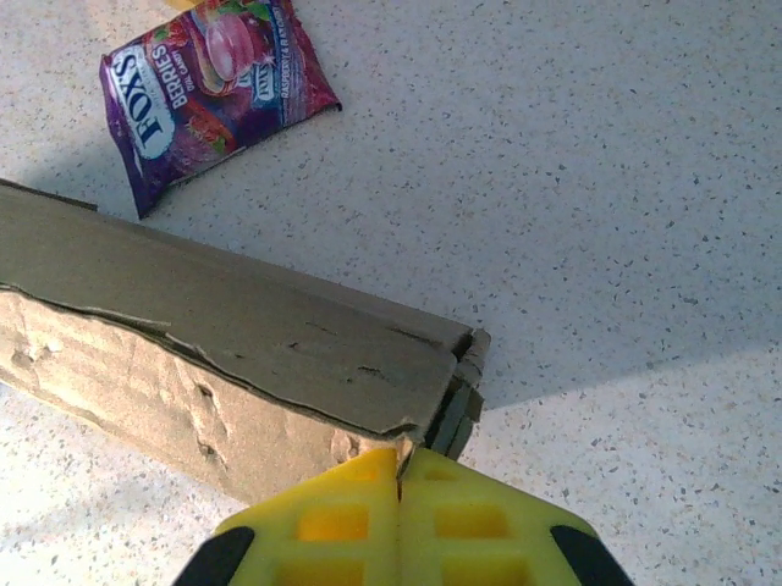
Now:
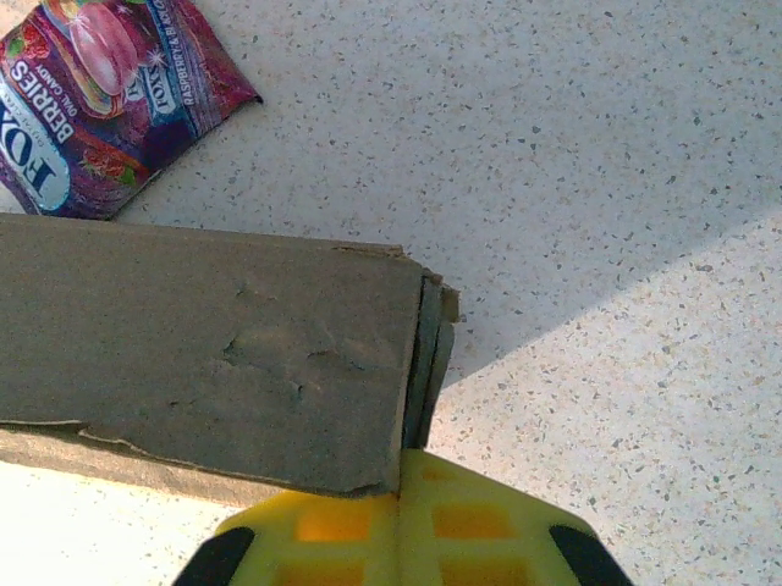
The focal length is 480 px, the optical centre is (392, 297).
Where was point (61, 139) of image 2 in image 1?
[175, 106]
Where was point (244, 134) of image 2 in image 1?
[321, 133]
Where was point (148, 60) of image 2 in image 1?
[261, 59]
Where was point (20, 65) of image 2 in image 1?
[160, 48]
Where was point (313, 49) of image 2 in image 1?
[391, 79]
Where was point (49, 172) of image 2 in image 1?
[158, 129]
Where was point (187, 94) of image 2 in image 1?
[285, 89]
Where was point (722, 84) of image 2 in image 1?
[720, 157]
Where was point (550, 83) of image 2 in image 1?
[579, 134]
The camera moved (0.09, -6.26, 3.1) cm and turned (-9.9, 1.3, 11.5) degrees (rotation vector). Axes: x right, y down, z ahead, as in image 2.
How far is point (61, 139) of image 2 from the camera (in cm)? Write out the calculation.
Match in image 1: (175, 106)
Lens distortion: small
With the camera's turn undone = (175, 106) rotated by (9.9, -1.3, -11.5) degrees = (97, 54)
Shift in y = 54 - 139 = -85 px
Pixels from centre = 54 - 297 = -243 px
Depth = (focal length * move down - pixels from centre * move ahead) / shift = (480 * (-6.26) - (-243) * 3.1) / (-85) = (-3004.8 - (-753.3)) / (-85) = -2251.5 / (-85) = 26.5 cm
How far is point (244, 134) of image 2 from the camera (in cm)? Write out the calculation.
Match in image 1: (321, 133)
Lens distortion: small
With the camera's turn undone = (321, 133) rotated by (9.9, -1.3, -11.5) degrees = (261, 54)
Shift in y = 54 - 134 = -80 px
Pixels from centre = 54 - 297 = -243 px
Depth = (focal length * move down - pixels from centre * move ahead) / shift = (480 * (-6.26) - (-243) * 3.1) / (-80) = (-3004.8 - (-753.3)) / (-80) = -2251.5 / (-80) = 28.1 cm
